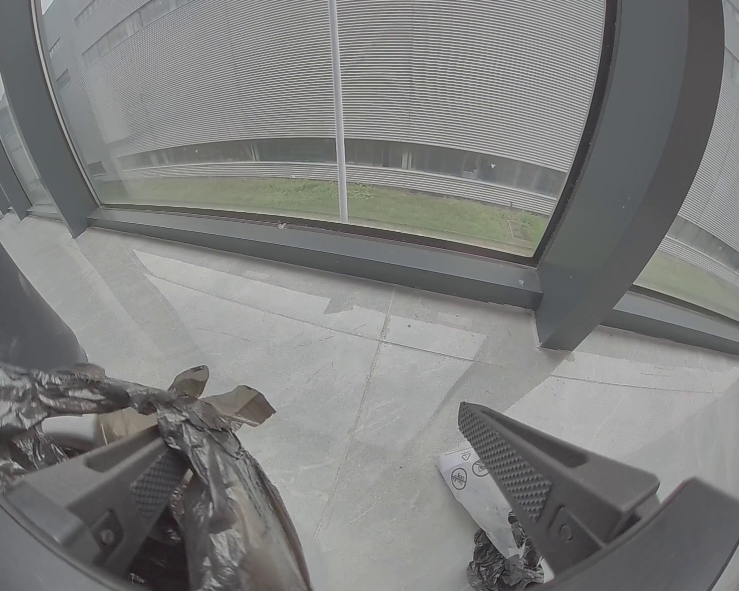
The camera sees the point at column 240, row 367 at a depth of 34.1 centimetres.
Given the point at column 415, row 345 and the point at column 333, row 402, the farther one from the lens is the point at column 415, row 345.
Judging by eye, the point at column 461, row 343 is 38.2 centimetres from the camera.
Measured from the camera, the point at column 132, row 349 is 33.7 centimetres away.
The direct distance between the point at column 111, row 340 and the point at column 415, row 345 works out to 55.3 centimetres.
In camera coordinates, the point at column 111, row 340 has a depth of 34.1 centimetres.
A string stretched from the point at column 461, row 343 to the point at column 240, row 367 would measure 32.8 centimetres.
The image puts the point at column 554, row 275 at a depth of 37.0 centimetres.
